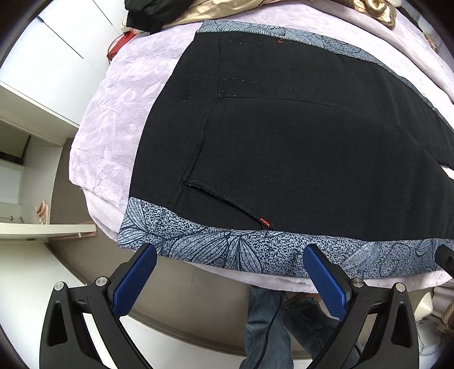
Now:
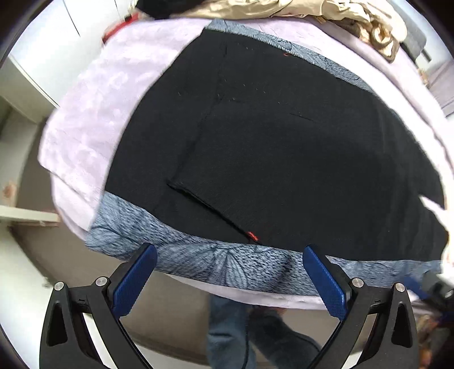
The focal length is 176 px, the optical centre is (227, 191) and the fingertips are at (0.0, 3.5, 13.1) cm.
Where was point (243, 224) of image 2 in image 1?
[254, 211]
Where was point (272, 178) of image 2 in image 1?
[278, 164]
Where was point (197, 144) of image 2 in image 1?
[205, 143]
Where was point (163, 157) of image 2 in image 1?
[175, 160]
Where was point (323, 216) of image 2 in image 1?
[334, 197]
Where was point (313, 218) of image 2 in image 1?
[324, 200]
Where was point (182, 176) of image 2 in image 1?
[195, 174]
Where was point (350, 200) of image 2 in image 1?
[363, 178]
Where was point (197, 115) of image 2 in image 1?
[201, 116]
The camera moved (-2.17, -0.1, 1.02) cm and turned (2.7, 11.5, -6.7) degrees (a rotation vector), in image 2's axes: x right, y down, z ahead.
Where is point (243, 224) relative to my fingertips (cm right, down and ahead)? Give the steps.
In image 1: (254, 211)
Lens distortion: small
Corrected for the turn = (254, 211) rotated by (-2.7, -11.5, 6.7) degrees = (216, 220)
Shift in x = 216 - 243 = -27 px
Pixels from centre = 216 - 227 = -11 px
Depth = (focal length * move right - pixels from centre * move ahead) / shift = (176 * (-2.17) - (-11) * 1.02) / (-27) = (-381.92 - (-11.22)) / (-27) = -370.7 / (-27) = 13.7 cm
Right of the camera = (x - centre x) * depth / focal length = (243 - 227) * 13.7 / 176 = 1.2 cm
Down from the camera = (y - centre y) * depth / focal length = (224 - 191) * 13.7 / 176 = 2.6 cm
Offset = (right, down, depth) - fingertips = (1.2, 2.6, 13.7) - (0.0, 3.5, 13.1) = (1.2, -0.9, 0.6) cm
Would the fingertips close on that exact spot? maybe
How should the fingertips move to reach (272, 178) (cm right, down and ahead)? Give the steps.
In image 1: (278, 164)
Lens distortion: small
Corrected for the turn = (278, 164) rotated by (-2.7, -11.5, 6.7) degrees = (243, 177)
Shift in x = 243 - 272 = -29 px
Pixels from centre = 243 - 227 = 16 px
Depth = (focal length * move right - pixels from centre * move ahead) / shift = (176 * (-2.17) - 16 * 1.02) / (-29) = (-381.92 - 16.32) / (-29) = -398.24 / (-29) = 13.7 cm
Right of the camera = (x - centre x) * depth / focal length = (272 - 227) * 13.7 / 176 = 3.5 cm
Down from the camera = (y - centre y) * depth / focal length = (178 - 191) * 13.7 / 176 = -1.0 cm
Offset = (right, down, depth) - fingertips = (3.5, -1.0, 13.7) - (0.0, 3.5, 13.1) = (3.5, -4.5, 0.6) cm
Would the fingertips close on that exact spot? no
